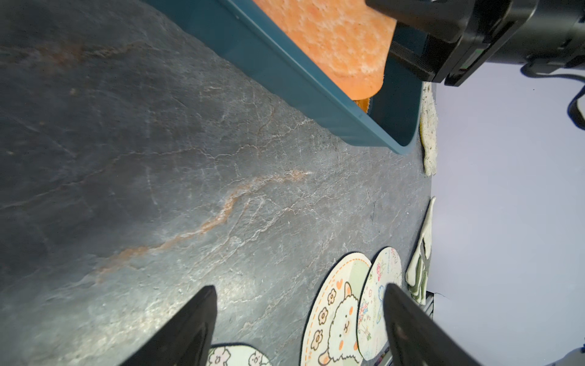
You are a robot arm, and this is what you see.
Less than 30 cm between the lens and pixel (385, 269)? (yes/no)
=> No.
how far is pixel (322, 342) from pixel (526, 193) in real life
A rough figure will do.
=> About 58 cm.
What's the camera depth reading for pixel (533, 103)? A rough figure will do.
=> About 46 cm.
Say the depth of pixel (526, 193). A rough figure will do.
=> About 47 cm.
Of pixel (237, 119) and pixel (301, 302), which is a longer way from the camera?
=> Pixel (301, 302).
